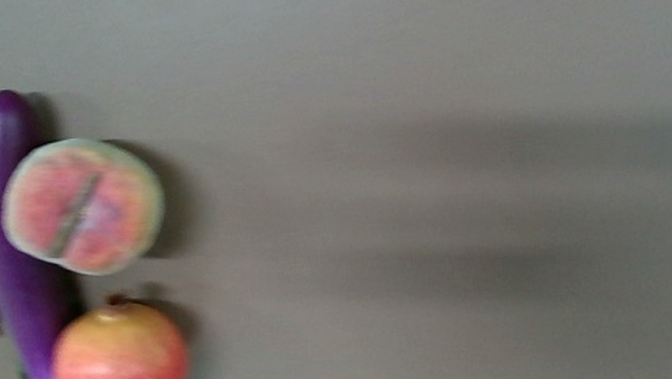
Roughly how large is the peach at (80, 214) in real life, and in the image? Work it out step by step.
Real size: about 7.1 cm
Edges: (62, 265), (106, 143)
Apparent size = sqrt((106 - 62)^2 + (265 - 143)^2) = 130 px
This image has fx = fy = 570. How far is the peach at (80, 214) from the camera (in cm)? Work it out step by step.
Distance = focal length * real size / apparent size = 570 * 7.1 / 130 = 31.1 cm
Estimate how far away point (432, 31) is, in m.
0.330
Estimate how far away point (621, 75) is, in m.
0.332
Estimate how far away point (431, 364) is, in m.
0.393
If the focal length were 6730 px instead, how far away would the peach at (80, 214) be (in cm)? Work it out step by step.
Distance = focal length * real size / apparent size = 6730 * 7.1 / 130 = 367.6 cm
